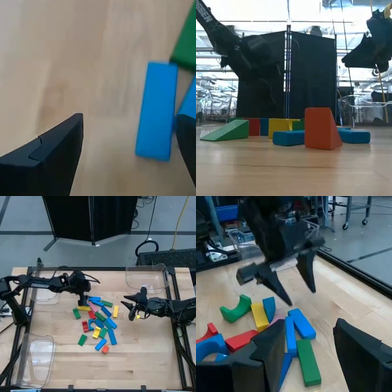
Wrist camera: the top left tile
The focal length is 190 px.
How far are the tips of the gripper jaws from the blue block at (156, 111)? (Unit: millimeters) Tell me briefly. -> Measured from the fingertips, the blue block at (156, 111) is 40 mm away.
